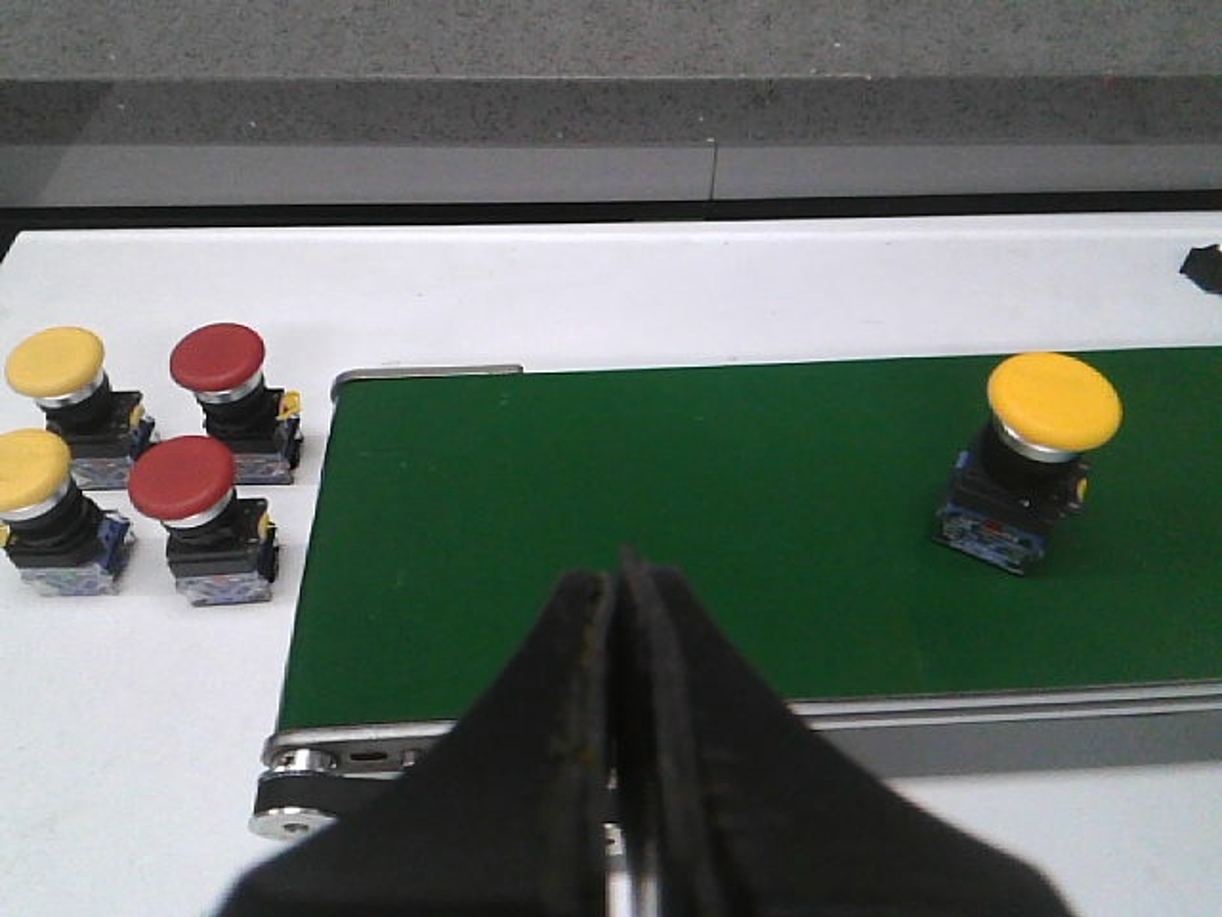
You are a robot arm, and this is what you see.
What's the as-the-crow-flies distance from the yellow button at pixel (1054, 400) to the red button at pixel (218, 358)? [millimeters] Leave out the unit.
317
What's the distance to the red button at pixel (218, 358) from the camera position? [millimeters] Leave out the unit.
390
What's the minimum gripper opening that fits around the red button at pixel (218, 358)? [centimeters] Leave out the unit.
3.7
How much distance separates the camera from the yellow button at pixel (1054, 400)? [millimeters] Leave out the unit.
299
